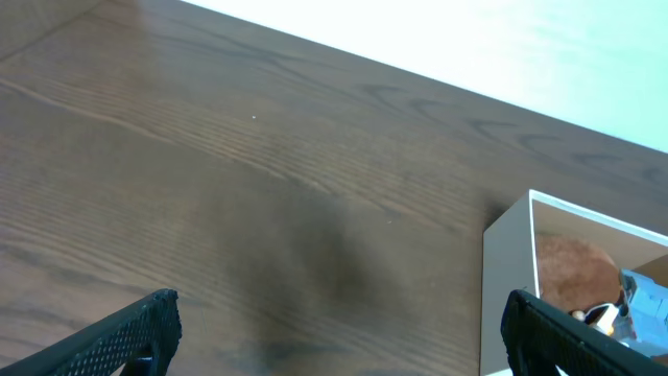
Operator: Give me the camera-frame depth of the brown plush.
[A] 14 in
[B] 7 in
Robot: A
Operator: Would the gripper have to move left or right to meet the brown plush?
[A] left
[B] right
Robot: B
